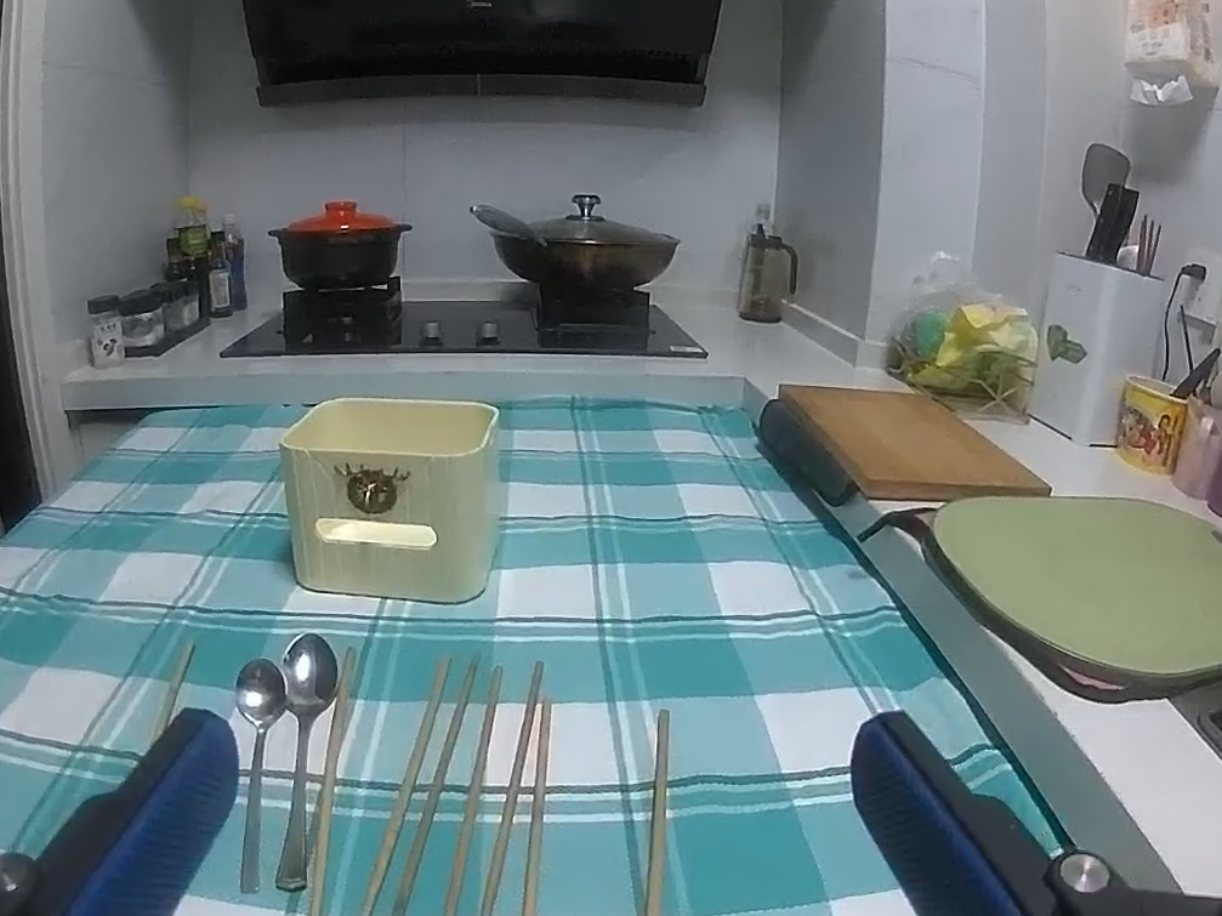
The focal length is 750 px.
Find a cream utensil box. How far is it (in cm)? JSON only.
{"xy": [387, 482], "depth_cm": 53.3}
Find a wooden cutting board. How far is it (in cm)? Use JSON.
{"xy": [901, 444], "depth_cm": 70.2}
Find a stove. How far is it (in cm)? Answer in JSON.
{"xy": [320, 318], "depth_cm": 118.6}
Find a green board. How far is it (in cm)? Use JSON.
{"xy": [1123, 592], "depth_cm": 43.8}
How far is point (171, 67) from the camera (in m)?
1.183
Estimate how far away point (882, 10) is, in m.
0.872
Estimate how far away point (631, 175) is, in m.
1.419
